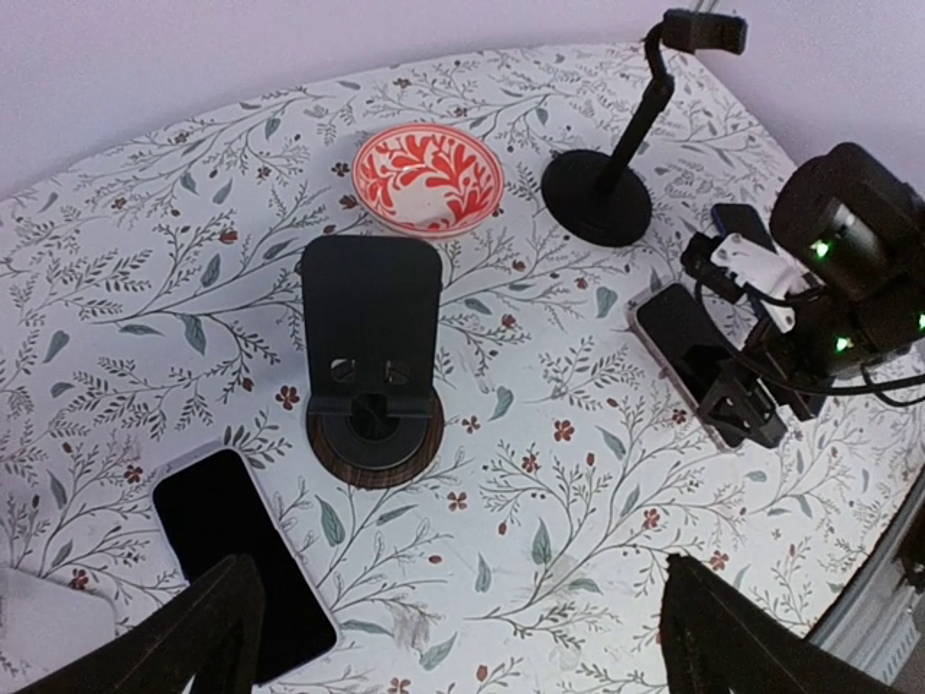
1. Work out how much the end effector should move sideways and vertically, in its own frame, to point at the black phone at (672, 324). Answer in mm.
right by 181 millimetres and down by 69 millimetres
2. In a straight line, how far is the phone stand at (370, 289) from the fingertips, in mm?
165 millimetres
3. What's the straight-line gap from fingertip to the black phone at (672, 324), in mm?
356 millimetres
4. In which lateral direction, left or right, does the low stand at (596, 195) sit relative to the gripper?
right
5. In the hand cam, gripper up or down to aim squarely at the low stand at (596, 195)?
up
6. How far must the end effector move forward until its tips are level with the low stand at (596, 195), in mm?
388 millimetres
